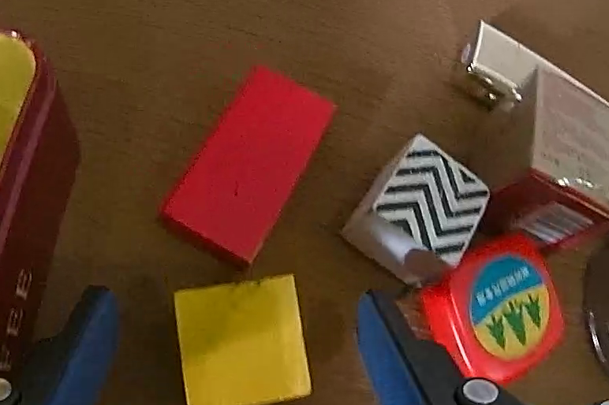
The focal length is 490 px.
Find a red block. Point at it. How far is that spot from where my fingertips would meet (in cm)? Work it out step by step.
Where the fingertips would meet: pixel (233, 284), depth ≈ 13.1 cm
Red block: pixel (242, 176), depth ≈ 13.6 cm
Forward = object depth − fingertip depth = 13.6 − 13.1 = 0.5 cm
Right of the fingertips ≈ 0.3 cm
Down from the fingertips ≈ -3.0 cm
Total distance = √(forward² + right² + down²) = √(0.5² + 0.3² + (-3.0)²) = 3.1 cm
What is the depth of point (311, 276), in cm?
14.0
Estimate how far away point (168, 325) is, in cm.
13.2
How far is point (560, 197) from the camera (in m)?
0.113
